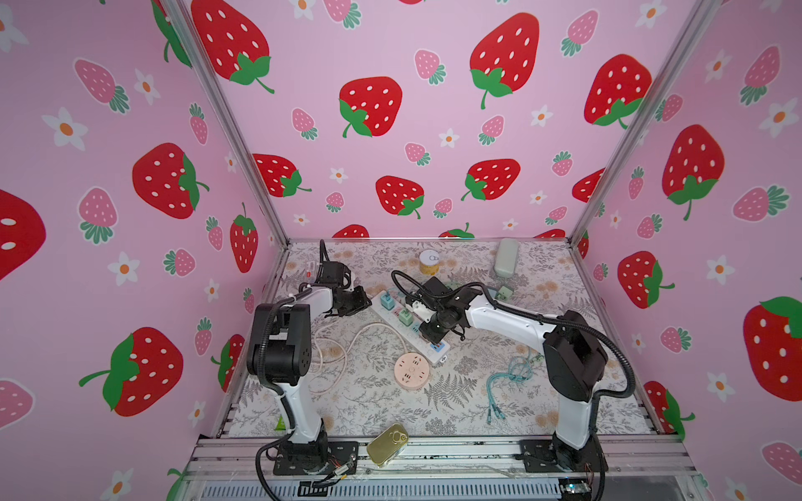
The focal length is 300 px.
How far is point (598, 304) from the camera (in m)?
1.10
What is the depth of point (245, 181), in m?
1.02
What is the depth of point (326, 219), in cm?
119.6
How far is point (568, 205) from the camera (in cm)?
115.8
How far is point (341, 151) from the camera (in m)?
0.99
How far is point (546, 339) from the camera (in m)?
0.50
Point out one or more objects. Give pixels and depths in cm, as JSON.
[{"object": "round pink power socket", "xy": [412, 370], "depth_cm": 87.3}, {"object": "pale green glasses case", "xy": [506, 254], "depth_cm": 116.2}]
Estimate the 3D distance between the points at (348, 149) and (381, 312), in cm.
54.2
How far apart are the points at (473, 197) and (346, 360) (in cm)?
71.8
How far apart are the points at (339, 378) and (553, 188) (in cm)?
96.7
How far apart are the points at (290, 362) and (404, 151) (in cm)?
74.2
